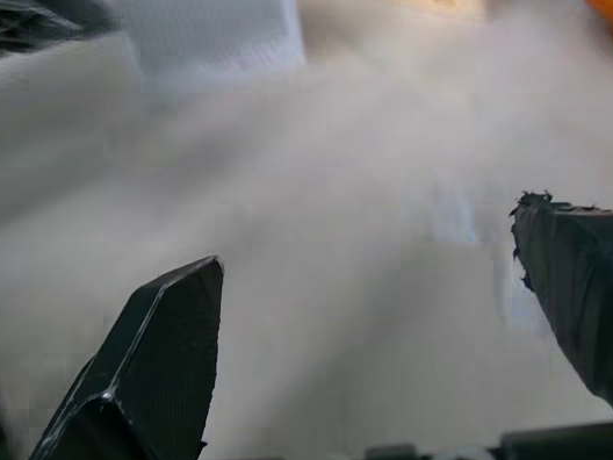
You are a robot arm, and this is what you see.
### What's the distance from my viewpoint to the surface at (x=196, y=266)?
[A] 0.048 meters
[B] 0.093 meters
B

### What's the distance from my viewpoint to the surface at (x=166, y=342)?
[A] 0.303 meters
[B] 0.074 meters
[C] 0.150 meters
B

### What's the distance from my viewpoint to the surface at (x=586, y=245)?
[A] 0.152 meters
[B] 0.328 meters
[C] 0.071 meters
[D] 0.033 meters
C

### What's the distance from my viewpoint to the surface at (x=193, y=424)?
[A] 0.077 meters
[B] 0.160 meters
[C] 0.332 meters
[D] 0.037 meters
A

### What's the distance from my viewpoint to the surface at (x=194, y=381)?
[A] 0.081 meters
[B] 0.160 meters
A

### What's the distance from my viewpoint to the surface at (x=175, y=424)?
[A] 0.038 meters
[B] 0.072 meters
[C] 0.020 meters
B

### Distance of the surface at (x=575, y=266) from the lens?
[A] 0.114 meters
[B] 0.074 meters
B

